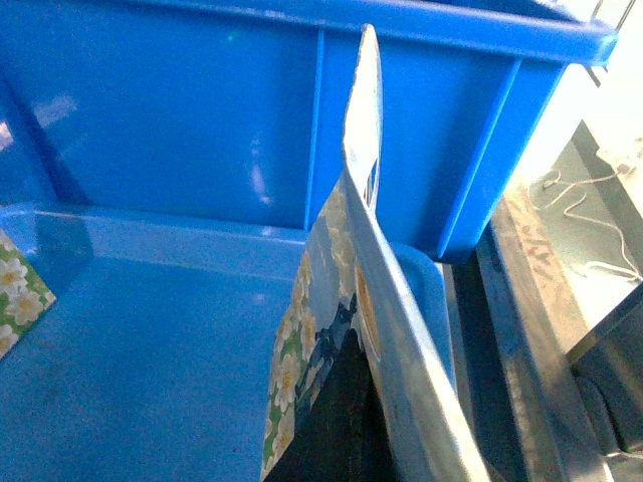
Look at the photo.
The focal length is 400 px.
Which has the lower depth value, the surface at 65,77 or the flower gift bag @ 351,301?

the flower gift bag @ 351,301

Is the surface at 300,167 less than 10 centimeters from the camera?

no

I need to know if the surface at 200,114 is closer than 50 centimeters to the camera.

yes

Looking at this photo, what's the depth of the surface at 289,192? A rough figure will do.

27 centimeters

Distance of the surface at 327,139 from the lens? A rough figure will do.

24 centimeters

depth from camera for the surface at 325,221
A rough figure will do.

11 centimeters

